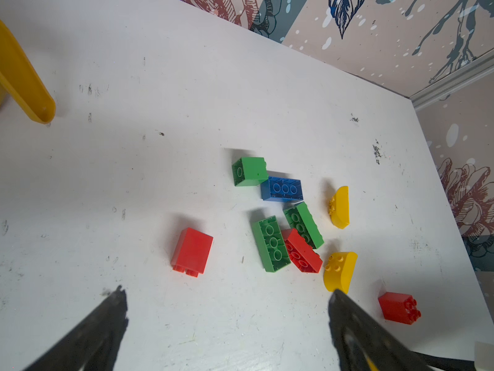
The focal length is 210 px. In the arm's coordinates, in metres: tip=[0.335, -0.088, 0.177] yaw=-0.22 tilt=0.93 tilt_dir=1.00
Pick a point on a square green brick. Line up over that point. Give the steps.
Square green brick: at (249, 169)
Spot straight below the gripper: (163, 282)
Offset right in the picture ≈ 0.095 m
Offset up in the picture ≈ 0.134 m
Picture right, in the arm's axes = (cos(yaw), sin(yaw)) = (cos(-0.22), sin(-0.22)) = (0.976, -0.218)
Picture up, in the arm's axes = (-sin(yaw), cos(yaw)) = (0.218, 0.976)
Move = offset right · picture right + offset up · picture up = 0.095 · (0.976, -0.218) + 0.134 · (0.218, 0.976) = (0.122, 0.110) m
Target = tip + move = (0.335, -0.088) + (0.122, 0.110) = (0.457, 0.022) m
Distance to move = √(0.122² + 0.110²) = 0.164 m
Lined up already (within 0.02 m)? 0.164 ≥ 0.02, so no
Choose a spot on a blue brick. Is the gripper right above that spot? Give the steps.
Blue brick: at (282, 189)
Spot straight below the gripper: (163, 282)
Offset right in the picture ≈ 0.158 m
Offset up in the picture ≈ 0.118 m
Picture right, in the arm's axes = (cos(yaw), sin(yaw)) = (cos(-0.22), sin(-0.22)) = (0.976, -0.218)
Picture up, in the arm's axes = (-sin(yaw), cos(yaw)) = (0.218, 0.976)
Move = offset right · picture right + offset up · picture up = 0.158 · (0.976, -0.218) + 0.118 · (0.218, 0.976) = (0.180, 0.081) m
Target = tip + move = (0.335, -0.088) + (0.180, 0.081) = (0.515, -0.007) m
Distance to move = √(0.180² + 0.081²) = 0.197 m
Lined up (within 0.02 m)? 0.197 ≥ 0.02, so no
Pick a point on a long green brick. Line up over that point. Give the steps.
Long green brick: at (265, 228)
Spot straight below the gripper: (163, 282)
Offset right in the picture ≈ 0.126 m
Offset up in the picture ≈ 0.062 m
Picture right, in the arm's axes = (cos(yaw), sin(yaw)) = (cos(-0.22), sin(-0.22)) = (0.976, -0.218)
Picture up, in the arm's axes = (-sin(yaw), cos(yaw)) = (0.218, 0.976)
Move = offset right · picture right + offset up · picture up = 0.126 · (0.976, -0.218) + 0.062 · (0.218, 0.976) = (0.136, 0.033) m
Target = tip + move = (0.335, -0.088) + (0.136, 0.033) = (0.471, -0.055) m
Distance to move = √(0.136² + 0.033²) = 0.140 m
Lined up already (within 0.02 m)? 0.140 ≥ 0.02, so no
